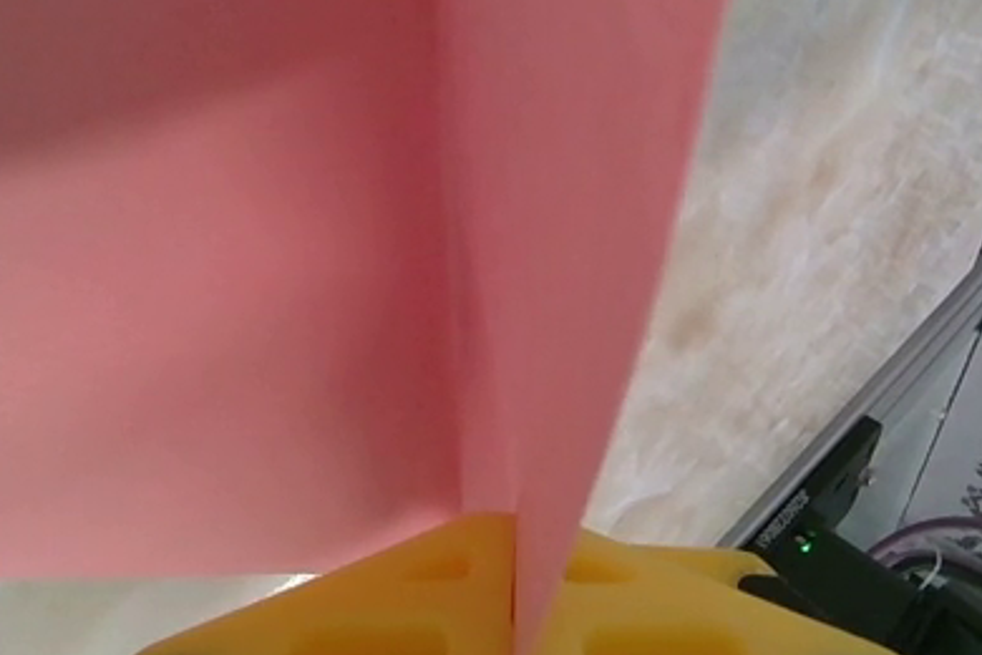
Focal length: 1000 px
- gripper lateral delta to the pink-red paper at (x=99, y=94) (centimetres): left 4.8
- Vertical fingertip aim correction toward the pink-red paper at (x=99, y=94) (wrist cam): up
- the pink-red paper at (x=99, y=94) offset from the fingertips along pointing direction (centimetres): 3.7
